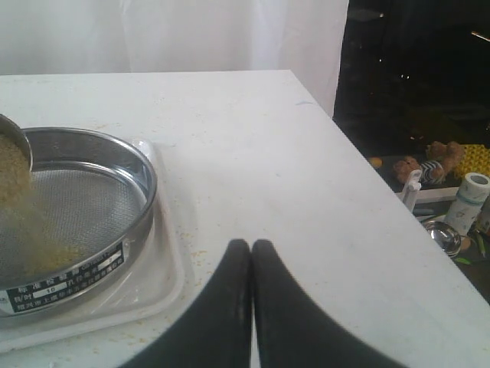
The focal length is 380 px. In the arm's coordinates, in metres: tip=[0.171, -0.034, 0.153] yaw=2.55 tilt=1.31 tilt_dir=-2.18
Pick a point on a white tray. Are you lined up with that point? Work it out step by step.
White tray: at (164, 268)
Going straight down, the gripper lands: below the picture
Error right in the picture ~ -0.057 m
Error up in the picture ~ 0.138 m
Picture right, in the arm's axes = (cos(yaw), sin(yaw)) = (cos(2.55), sin(2.55)) = (-0.830, 0.558)
Picture up, in the arm's axes = (-sin(yaw), cos(yaw)) = (-0.558, -0.830)
Move = error right * picture right + error up * picture up = -0.057 * (-0.830, 0.558) + 0.138 * (-0.558, -0.830) = (-0.030, -0.146) m
New position = tip + move = (0.171, -0.034) + (-0.030, -0.146) = (0.141, -0.180) m
Length of the move = sqrt((-0.030)**2 + (-0.146)**2) = 0.149 m
Lined up (within 0.02 m)? 0.149 >= 0.02, so no
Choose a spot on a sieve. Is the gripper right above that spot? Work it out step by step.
Sieve: at (138, 192)
Going straight down, the gripper lands: below the picture
Error right in the picture ~ -0.099 m
Error up in the picture ~ 0.230 m
Picture right, in the arm's axes = (cos(yaw), sin(yaw)) = (cos(2.55), sin(2.55)) = (-0.830, 0.558)
Picture up, in the arm's axes = (-sin(yaw), cos(yaw)) = (-0.558, -0.830)
Move = error right * picture right + error up * picture up = -0.099 * (-0.830, 0.558) + 0.230 * (-0.558, -0.830) = (-0.046, -0.246) m
New position = tip + move = (0.171, -0.034) + (-0.046, -0.246) = (0.125, -0.280) m
Length of the move = sqrt((-0.046)**2 + (-0.246)**2) = 0.250 m
Lined up (within 0.02 m)? 0.250 >= 0.02, so no
